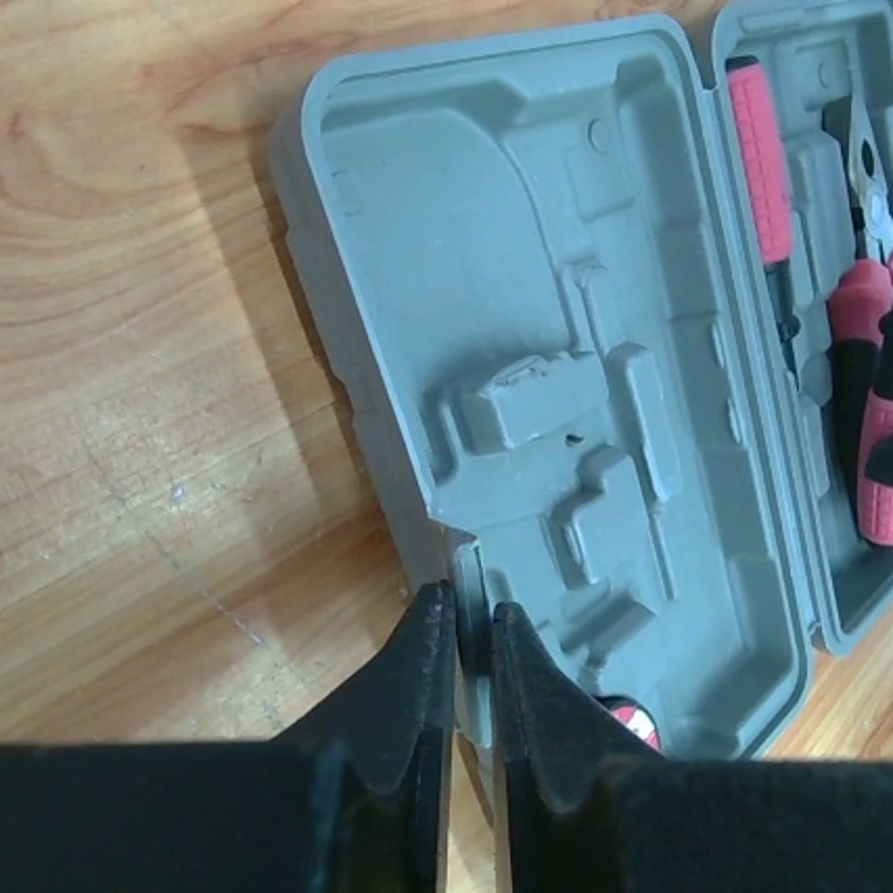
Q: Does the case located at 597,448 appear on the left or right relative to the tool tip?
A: right
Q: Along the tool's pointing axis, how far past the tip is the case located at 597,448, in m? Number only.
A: 0.066
